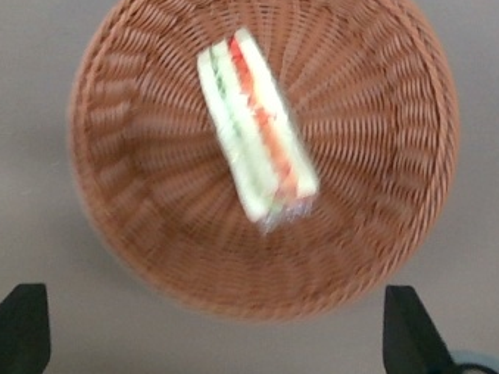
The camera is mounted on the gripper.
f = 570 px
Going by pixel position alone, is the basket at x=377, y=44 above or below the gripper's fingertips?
In the camera image, the basket at x=377, y=44 is above the gripper's fingertips.

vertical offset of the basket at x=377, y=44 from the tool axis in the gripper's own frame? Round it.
You'd move 0.06 metres up.

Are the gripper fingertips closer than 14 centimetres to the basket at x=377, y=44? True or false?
False.

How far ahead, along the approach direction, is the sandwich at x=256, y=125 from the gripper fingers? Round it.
0.23 metres in the pointing direction.

